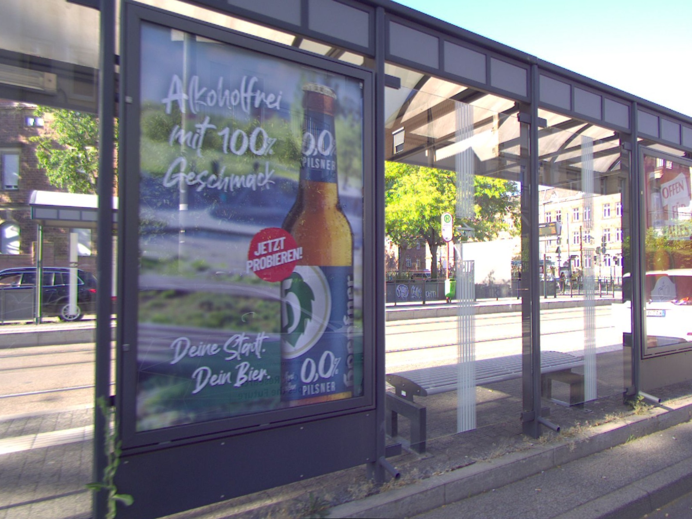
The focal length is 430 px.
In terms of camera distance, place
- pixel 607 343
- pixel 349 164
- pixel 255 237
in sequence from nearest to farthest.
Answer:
pixel 255 237 < pixel 349 164 < pixel 607 343

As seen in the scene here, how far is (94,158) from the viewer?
173 cm

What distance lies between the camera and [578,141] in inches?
138

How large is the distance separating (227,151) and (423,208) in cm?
2830

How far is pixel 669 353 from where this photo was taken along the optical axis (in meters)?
4.08

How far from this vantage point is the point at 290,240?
2.24 m

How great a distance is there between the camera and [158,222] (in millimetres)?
1925

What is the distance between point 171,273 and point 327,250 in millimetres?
807

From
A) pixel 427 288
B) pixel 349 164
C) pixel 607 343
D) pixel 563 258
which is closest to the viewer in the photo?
pixel 349 164

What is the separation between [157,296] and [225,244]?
1.26ft

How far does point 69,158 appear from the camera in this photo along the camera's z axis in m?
22.5

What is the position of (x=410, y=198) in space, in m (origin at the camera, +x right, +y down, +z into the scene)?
(4.45, -4.02, 29.25)

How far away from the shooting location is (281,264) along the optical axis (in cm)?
222

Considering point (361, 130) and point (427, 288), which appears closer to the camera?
point (361, 130)

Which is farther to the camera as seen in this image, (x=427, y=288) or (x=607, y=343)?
(x=427, y=288)

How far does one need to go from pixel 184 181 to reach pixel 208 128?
28cm

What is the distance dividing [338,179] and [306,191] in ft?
0.67

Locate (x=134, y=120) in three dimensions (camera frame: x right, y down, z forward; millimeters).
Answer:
(-919, -580, 1863)

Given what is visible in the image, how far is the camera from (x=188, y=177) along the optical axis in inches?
78.6

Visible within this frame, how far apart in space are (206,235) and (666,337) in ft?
14.3

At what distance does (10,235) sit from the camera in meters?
29.7

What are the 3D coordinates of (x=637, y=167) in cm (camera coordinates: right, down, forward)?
(269, -82, 390)

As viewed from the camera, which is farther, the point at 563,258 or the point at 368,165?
the point at 563,258
